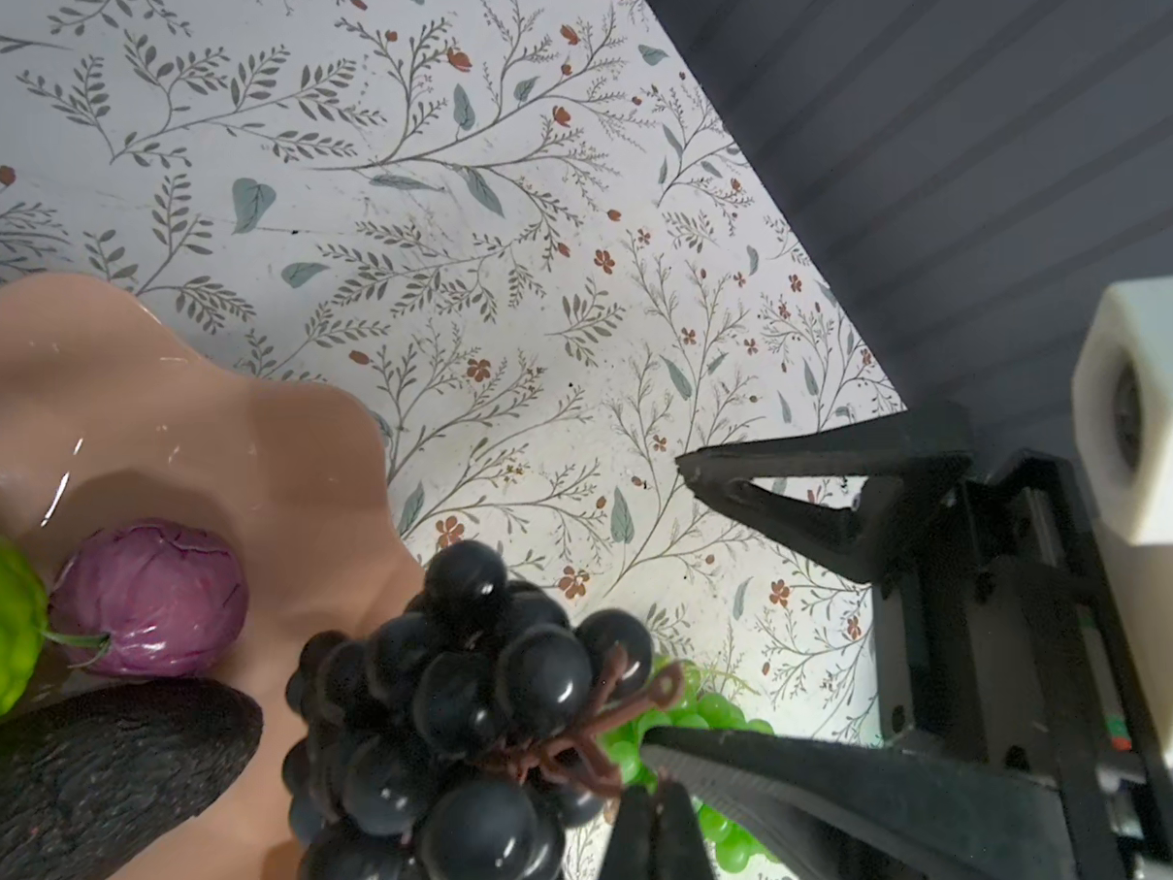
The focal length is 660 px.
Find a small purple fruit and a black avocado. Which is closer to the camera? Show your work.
Small purple fruit: at (151, 596), depth ≈ 21.8 cm
Black avocado: at (81, 793), depth ≈ 19.8 cm
Depths: 19.8 < 21.8
Closer: black avocado
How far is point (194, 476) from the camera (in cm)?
26.3
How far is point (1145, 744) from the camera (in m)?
0.13
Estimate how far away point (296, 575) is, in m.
0.27
